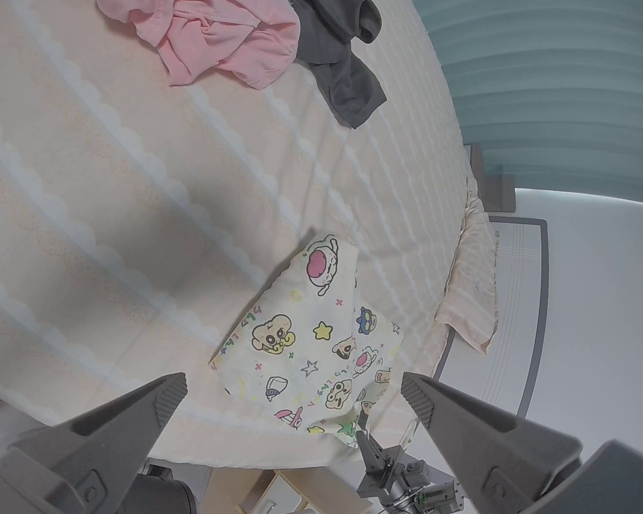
Question: What's the camera depth reading for the spot at 420,296? Tell me briefly.
Answer: About 24.0 inches.

Question: Which one is closer to the lens, the spot at 397,364 or the spot at 114,144, in this image? Tell me briefly.
Answer: The spot at 114,144, I think.

Question: which one closer to camera, the spot at 123,220 or the spot at 461,171? Tell me briefly.
Answer: The spot at 123,220 sits closer.

Question: How far away from the viewer does the spot at 345,313 sit? Tell me briefly.
Answer: 10.6 inches or so.

Question: is the spot at 153,269 further away than 3 inches from cam
Return a boolean.
Answer: True

Question: Straight-line distance, the spot at 114,144 to the spot at 345,313? Tell me briefly.
Answer: I get 11.1 inches.

